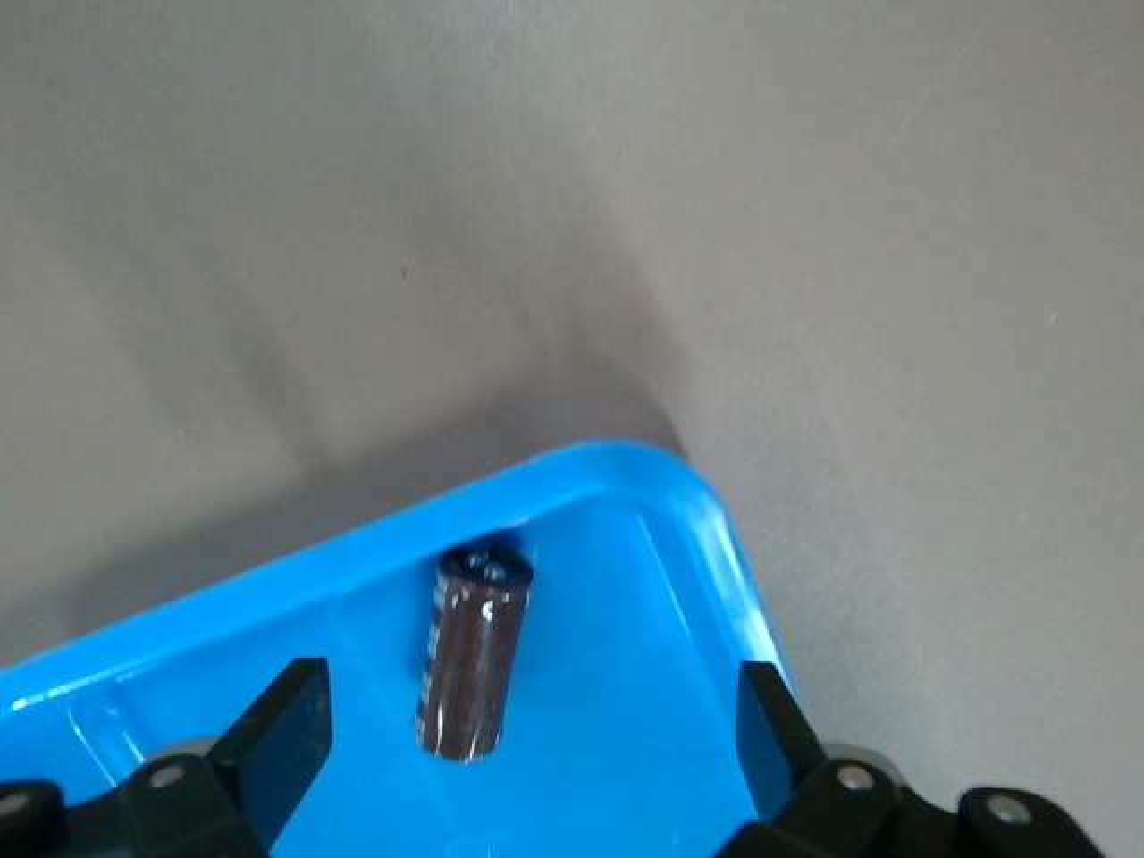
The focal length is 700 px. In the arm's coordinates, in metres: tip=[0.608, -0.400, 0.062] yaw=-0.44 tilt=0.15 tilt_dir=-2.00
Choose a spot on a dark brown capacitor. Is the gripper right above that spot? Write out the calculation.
Dark brown capacitor: pixel (476, 651)
Going straight down, the gripper lands at: (545, 579)
Error right in the picture ≈ -0.019 m
Error up in the picture ≈ -0.010 m
Picture right, in the arm's axes = (cos(yaw), sin(yaw)) = (cos(-0.44), sin(-0.44)) = (0.905, -0.426)
Picture up, in the arm's axes = (-sin(yaw), cos(yaw)) = (0.426, 0.905)
Move = error right · picture right + error up · picture up = -0.019 · (0.905, -0.426) + (-0.010) · (0.426, 0.905) = (-0.021, -0.001) m
Goal = tip + move = (0.608, -0.400) + (-0.021, -0.001) = (0.587, -0.401) m
Distance to move = √((-0.021)² + (-0.001)²) = 0.021 m
Lined up (within 0.02 m)? 0.021 ≥ 0.02, so no
